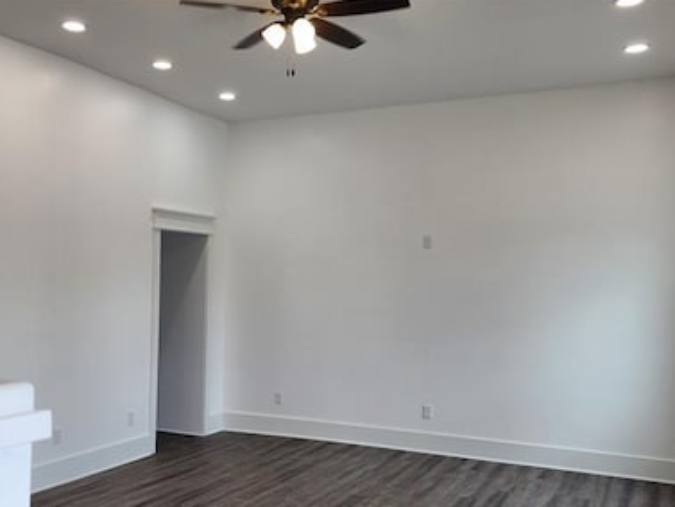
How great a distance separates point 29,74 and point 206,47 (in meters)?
1.27

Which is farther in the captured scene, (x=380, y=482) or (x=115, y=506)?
(x=380, y=482)

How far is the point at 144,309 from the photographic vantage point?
234 inches

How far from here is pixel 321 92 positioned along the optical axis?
610 centimetres

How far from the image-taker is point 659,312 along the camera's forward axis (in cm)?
570

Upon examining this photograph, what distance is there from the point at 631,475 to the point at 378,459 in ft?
6.49

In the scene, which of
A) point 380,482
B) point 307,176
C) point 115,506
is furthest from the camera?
point 307,176

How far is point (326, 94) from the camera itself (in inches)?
243

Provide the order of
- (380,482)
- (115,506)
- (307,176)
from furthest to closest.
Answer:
(307,176), (380,482), (115,506)

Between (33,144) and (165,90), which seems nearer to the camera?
(33,144)

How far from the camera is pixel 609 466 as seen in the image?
5.78 m

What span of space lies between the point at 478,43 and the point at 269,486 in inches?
137

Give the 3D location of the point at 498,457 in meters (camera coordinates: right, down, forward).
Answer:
(1.36, 1.74, 6.13)

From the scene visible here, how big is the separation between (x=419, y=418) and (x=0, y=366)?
11.8 ft

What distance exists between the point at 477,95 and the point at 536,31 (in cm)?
156

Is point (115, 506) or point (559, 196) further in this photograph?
point (559, 196)

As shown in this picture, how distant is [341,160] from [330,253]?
90cm

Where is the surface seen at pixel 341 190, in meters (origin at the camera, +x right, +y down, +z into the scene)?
(0.03, -0.60, 6.76)

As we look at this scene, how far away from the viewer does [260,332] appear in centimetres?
704

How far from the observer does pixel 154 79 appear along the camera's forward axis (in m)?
5.70

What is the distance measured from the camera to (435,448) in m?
6.33

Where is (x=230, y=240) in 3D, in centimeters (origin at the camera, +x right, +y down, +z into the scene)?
(-111, -13, 720)

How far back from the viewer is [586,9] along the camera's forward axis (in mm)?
4324
